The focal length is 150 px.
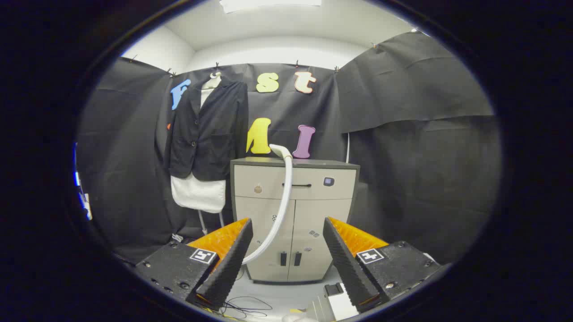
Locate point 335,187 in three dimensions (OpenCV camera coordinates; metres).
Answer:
(0.187, 0.095, 0.582)

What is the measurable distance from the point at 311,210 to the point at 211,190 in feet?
1.475

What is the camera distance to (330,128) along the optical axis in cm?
113.5

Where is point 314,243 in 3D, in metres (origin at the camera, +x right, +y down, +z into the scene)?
(0.121, 0.432, 0.624)

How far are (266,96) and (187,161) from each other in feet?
2.702

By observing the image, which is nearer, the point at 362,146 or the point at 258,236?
the point at 258,236

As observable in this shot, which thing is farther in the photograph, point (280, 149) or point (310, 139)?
point (310, 139)

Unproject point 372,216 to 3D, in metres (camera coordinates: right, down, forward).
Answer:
(0.549, 0.374, 0.811)

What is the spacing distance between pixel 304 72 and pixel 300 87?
0.208m

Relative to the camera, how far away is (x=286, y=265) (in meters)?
0.648

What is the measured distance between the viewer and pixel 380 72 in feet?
1.917

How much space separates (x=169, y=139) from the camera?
0.562 metres

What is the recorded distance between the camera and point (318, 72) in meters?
1.055

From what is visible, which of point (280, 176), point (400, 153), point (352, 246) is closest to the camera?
point (352, 246)

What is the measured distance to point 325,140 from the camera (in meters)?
1.157

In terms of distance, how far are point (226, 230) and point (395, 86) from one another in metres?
0.969

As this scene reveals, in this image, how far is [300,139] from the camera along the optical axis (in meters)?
1.123

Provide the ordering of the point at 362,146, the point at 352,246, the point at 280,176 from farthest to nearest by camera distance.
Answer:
the point at 362,146 > the point at 280,176 > the point at 352,246

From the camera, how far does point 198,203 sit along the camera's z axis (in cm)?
57.5

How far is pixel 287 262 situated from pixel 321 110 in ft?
4.186

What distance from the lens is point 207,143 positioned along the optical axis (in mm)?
578

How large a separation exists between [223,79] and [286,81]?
63.1cm

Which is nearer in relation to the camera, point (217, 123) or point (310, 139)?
point (217, 123)
